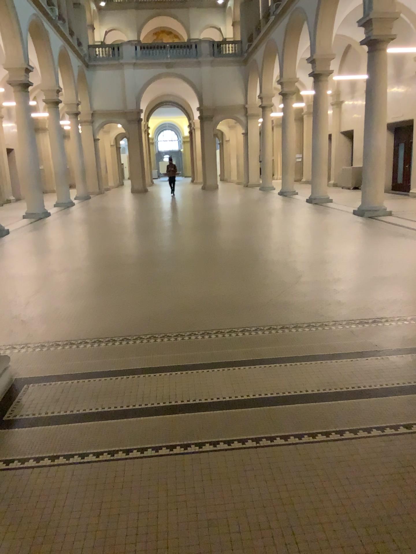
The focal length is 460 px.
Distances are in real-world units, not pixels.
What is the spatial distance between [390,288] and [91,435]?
357cm

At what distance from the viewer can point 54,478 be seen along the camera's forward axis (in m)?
2.33

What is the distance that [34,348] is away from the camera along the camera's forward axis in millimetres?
4031

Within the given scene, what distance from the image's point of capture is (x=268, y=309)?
15.2ft

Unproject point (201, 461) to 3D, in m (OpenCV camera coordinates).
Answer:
(-0.03, 0.99, 2.40)

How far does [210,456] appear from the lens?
2422mm

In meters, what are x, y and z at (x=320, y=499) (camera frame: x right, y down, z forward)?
(0.52, 1.05, 2.10)

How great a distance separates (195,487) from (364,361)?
5.95ft

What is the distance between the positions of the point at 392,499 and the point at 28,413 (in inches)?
85.6

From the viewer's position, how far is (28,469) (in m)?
2.41

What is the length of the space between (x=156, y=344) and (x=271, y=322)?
43.8 inches

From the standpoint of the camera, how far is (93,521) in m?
2.03

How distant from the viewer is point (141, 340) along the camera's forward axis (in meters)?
4.12

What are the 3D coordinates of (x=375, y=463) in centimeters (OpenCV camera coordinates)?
(85, 97, 233)

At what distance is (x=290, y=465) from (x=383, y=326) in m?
2.19

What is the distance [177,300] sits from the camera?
16.4 feet

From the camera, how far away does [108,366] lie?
3625 mm
